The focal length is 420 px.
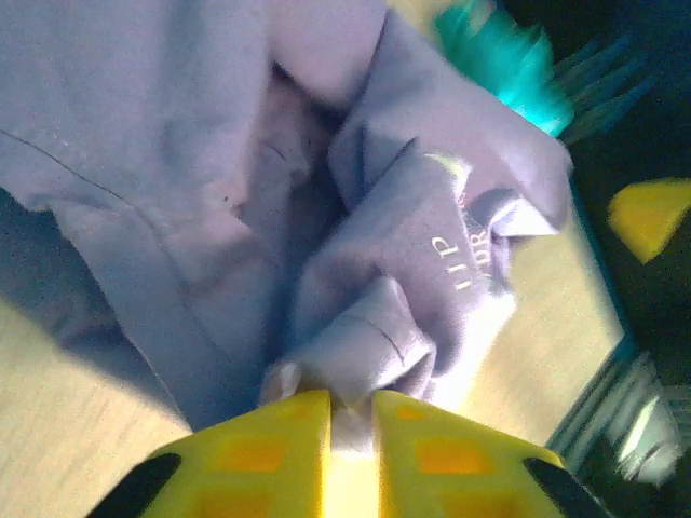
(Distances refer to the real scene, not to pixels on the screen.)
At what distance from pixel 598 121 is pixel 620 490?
515 mm

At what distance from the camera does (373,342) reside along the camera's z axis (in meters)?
0.096

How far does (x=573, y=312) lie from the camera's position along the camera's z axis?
536 mm

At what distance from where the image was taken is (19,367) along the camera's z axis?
0.171 m

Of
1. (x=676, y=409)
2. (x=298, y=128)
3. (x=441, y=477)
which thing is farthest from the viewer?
(x=676, y=409)

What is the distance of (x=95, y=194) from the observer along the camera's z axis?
164mm

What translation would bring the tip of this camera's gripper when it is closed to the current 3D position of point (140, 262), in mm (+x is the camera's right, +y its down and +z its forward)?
(-79, -33, 66)

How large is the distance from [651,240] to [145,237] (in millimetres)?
281

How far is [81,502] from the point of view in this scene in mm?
172

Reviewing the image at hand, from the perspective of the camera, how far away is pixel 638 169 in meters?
0.621

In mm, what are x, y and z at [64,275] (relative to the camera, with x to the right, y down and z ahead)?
(-125, 8, 185)

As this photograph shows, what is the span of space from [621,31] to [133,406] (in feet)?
2.496

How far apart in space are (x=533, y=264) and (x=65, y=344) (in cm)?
47.2

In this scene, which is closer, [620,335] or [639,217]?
[639,217]

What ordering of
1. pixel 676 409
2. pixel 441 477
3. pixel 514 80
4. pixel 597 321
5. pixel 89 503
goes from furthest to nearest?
pixel 676 409, pixel 597 321, pixel 514 80, pixel 89 503, pixel 441 477

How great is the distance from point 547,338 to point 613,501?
6.43 inches

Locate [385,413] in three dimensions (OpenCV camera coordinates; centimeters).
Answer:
(0.8, 2.9, 7.8)

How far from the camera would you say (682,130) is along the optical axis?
578 millimetres

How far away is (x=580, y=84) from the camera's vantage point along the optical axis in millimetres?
653

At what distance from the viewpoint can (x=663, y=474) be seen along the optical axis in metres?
0.403

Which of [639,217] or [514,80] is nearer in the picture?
[639,217]

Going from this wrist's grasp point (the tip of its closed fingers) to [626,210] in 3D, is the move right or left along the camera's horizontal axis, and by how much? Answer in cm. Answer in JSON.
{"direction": "right", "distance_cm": 18.2}

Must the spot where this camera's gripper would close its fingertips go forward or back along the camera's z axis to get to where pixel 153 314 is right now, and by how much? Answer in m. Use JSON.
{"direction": "forward", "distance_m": 0.057}

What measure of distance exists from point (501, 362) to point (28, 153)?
1.268 feet

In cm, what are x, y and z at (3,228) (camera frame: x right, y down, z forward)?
(-14.7, -1.3, 17.9)

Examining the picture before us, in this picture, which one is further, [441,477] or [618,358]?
[618,358]

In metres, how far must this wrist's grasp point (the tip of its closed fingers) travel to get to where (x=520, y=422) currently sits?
0.360
